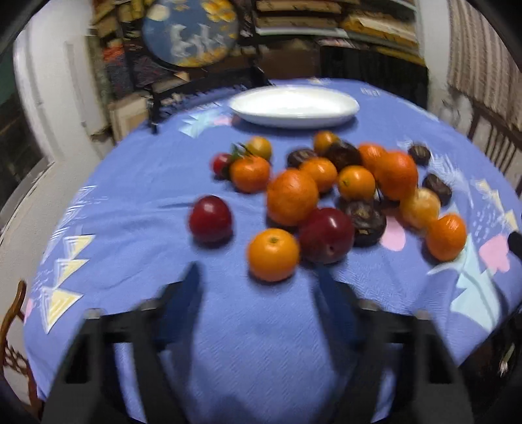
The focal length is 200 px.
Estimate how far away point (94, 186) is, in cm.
27.2
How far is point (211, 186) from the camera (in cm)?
22.6
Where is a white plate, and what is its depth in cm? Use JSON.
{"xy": [287, 106], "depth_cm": 39.9}
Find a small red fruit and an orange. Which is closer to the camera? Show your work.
Small red fruit: at (211, 217), depth ~ 15.0 cm
Orange: at (272, 253), depth ~ 12.0 cm
Depths: 12.0 < 15.0
Closer to the camera: orange
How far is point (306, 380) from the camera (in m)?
0.076
